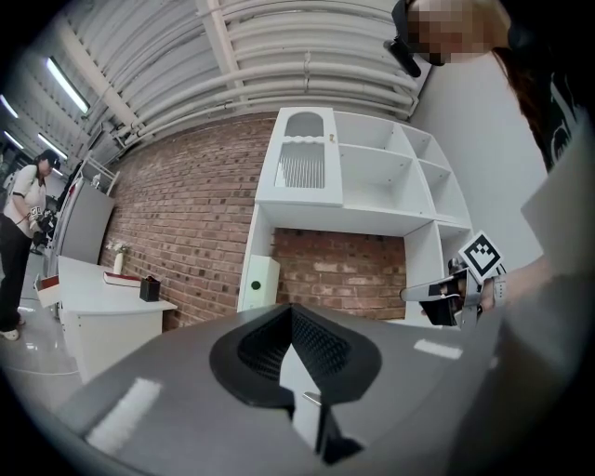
How far is the spot at pixel (182, 149) from where the picture was taken? (Unit: millimetres)

About 1115 millimetres.

What is the depth value of the spot at pixel (345, 145)? (Unit: millimetres)

About 544 millimetres.

What's the camera's distance to the spot at pixel (301, 310)? (Unit: millimetres)

About 96 millimetres.

Give the 3D distance separating the spot at pixel (340, 322) and the spot at pixel (271, 116). (Unit: millimetres)

About 1650 millimetres.

Compute the depth of the spot at pixel (340, 322) in camera coordinates. (Unit: millimetres)

About 76 millimetres.

Estimate, in the real 3D scene, the distance from the spot at pixel (348, 236) to the spot at pixel (301, 310). (Unit: millimetres)

About 706 millimetres.

From this vantage point, how far off is the spot at pixel (343, 158)? (Unit: millimetres)

About 613 millimetres.

